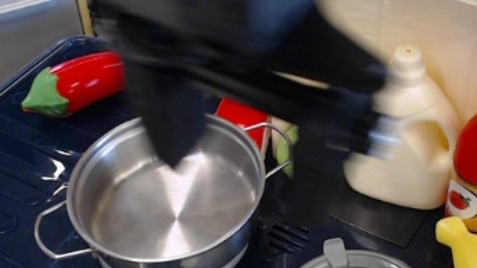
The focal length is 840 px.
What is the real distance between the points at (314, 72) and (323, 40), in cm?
1.4
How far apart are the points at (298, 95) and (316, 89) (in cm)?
0.6
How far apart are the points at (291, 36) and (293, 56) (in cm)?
0.9
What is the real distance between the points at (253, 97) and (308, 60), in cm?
3.0
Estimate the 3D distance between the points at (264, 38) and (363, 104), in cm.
3.5
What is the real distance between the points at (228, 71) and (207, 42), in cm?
2.0
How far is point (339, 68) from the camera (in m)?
0.243
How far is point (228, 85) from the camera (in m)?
0.269
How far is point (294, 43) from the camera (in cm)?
25.0
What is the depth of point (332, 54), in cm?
24.7
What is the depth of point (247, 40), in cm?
24.2
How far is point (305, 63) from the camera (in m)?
0.244
